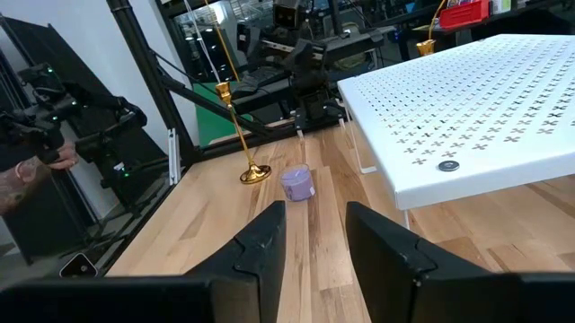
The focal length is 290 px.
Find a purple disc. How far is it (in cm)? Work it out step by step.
Pixel: (298, 182)
Endpoints: (293, 166), (301, 200)
Size in pixels = √((301 − 293)² + (200 − 166)²) = 35 px
Actual size ≈ 5.8 cm
Depth = focal length × actual size ÷ size in pixels = 290 × 5.8 ÷ 35 = 48.1 cm
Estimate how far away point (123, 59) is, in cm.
327.6
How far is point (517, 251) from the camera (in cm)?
26.9
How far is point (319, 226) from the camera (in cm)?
39.3
